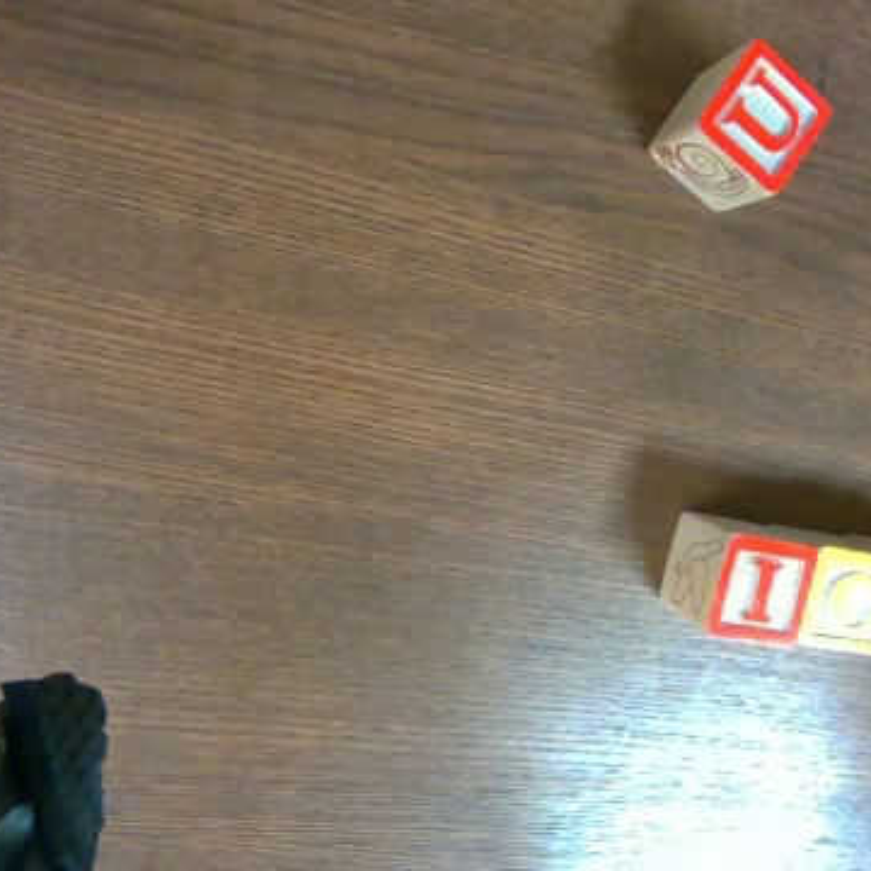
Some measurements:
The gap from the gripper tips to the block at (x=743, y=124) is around 0.176 meters.
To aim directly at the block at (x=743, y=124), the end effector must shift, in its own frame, up.
